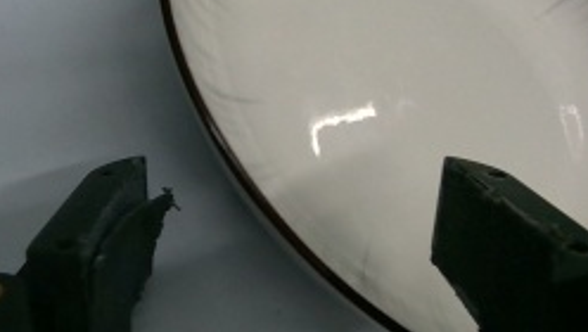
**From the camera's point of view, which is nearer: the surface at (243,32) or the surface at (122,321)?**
the surface at (122,321)

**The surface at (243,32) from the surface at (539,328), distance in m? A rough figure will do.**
0.10 m

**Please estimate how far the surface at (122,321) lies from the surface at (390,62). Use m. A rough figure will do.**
0.12 m

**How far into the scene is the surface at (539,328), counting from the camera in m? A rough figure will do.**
0.07 m

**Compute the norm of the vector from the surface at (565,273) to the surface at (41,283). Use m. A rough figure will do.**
0.07 m

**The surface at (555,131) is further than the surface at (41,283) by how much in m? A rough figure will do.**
0.12 m

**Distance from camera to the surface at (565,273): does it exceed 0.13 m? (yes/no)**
no

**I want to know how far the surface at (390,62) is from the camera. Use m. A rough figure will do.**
0.17 m

